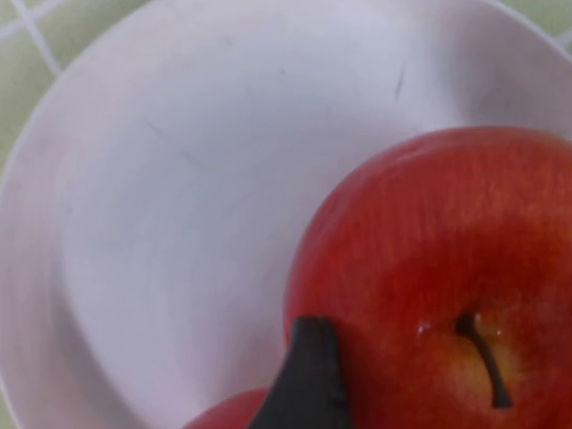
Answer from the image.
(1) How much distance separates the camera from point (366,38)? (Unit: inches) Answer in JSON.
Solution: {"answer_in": 7.5}
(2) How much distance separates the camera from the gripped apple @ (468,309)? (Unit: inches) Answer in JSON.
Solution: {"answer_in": 4.3}
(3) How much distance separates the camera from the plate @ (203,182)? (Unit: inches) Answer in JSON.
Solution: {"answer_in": 8.1}
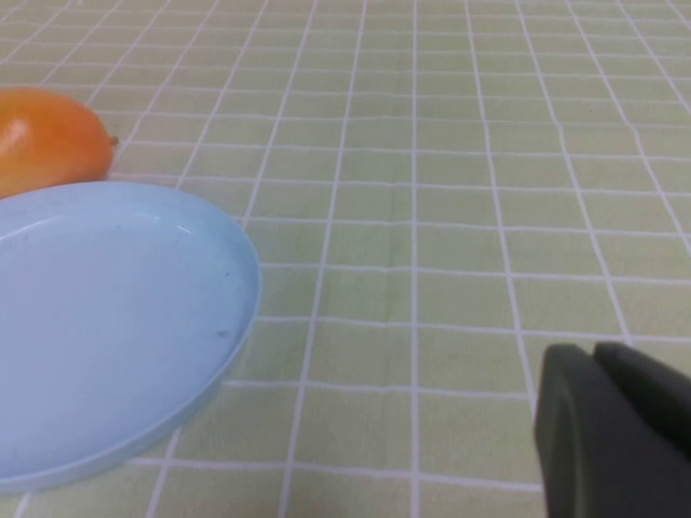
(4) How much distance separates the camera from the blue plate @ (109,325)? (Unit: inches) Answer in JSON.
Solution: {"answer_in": 12.5}
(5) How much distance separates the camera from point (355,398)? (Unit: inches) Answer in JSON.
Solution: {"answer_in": 11.3}
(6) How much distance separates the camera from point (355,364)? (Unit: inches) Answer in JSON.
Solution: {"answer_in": 11.9}
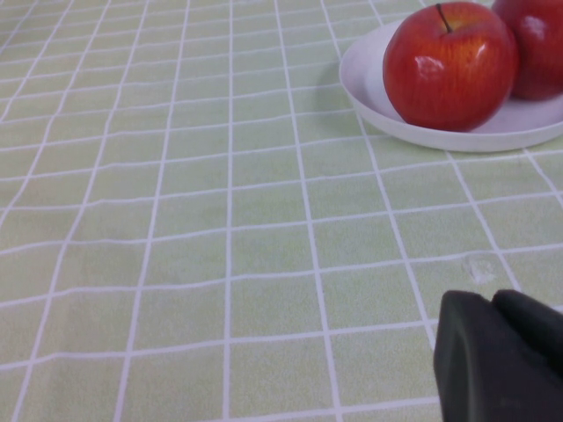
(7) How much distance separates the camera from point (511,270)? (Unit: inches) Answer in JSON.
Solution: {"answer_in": 10.8}
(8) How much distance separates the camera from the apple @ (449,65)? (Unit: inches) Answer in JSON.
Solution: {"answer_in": 12.2}
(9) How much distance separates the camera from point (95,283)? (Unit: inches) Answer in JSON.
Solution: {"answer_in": 11.9}
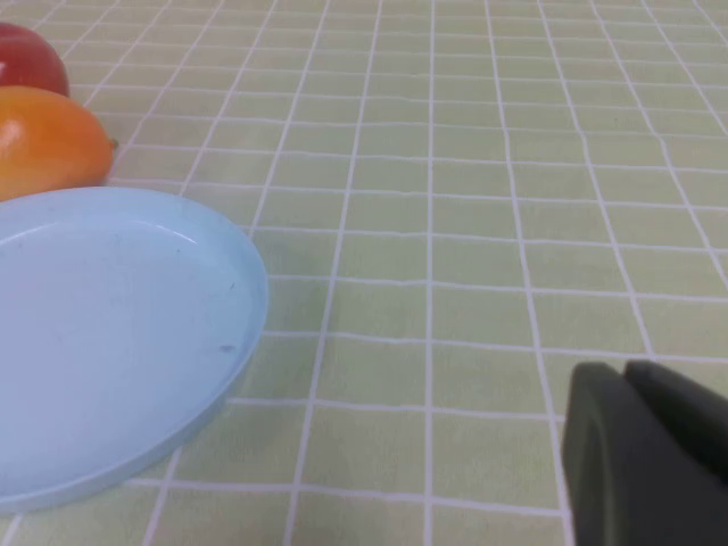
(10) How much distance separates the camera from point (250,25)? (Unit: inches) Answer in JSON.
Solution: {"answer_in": 24.1}
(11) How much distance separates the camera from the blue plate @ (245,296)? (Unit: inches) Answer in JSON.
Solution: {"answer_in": 13.2}
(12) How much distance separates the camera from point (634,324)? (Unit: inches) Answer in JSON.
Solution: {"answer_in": 13.1}
